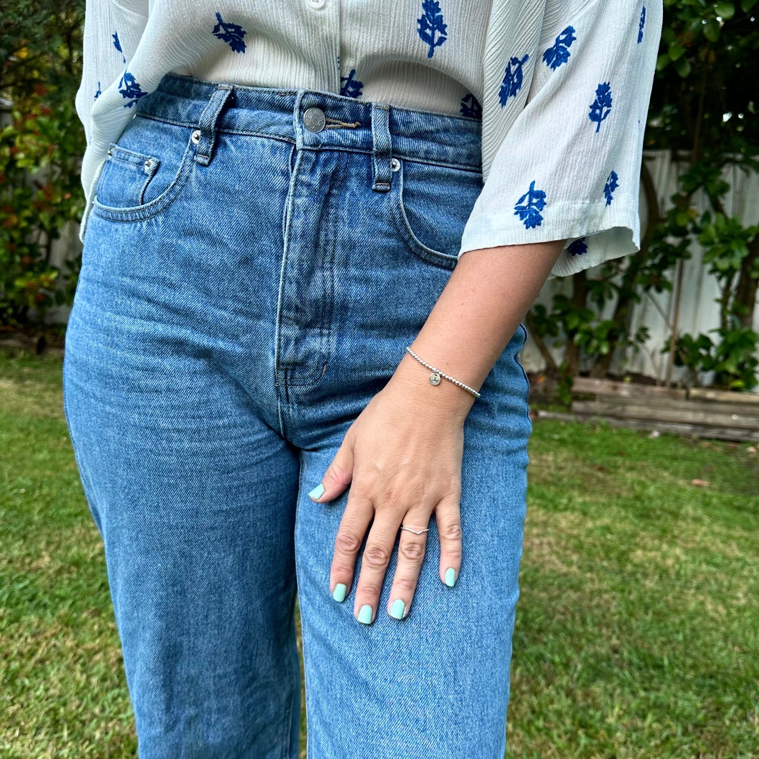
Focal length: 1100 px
### What distance is the silver beaded bracelet from the camera at?
approximately 77.3cm

### Please verify whether the lens is less than 130cm from the sleeve cuff at [568, 224]. (yes/no)
yes

### So how far is the sleeve cuff at [568, 224] from the belt loop at [381, 146]?
approximately 14.7cm

### Depth estimate for the jeans waistband, please.
approximately 80.3cm

### How far is the belt loop at [381, 146] from me, looking through this camera?
approximately 80.3cm

### distance from camera to the point at [216, 55]?
approximately 84.2cm

### How far away from the viewer does the point at [116, 174] sit?
approximately 88.3cm

### Estimate the distance from the camera to the point at [335, 109].
approximately 80.7cm

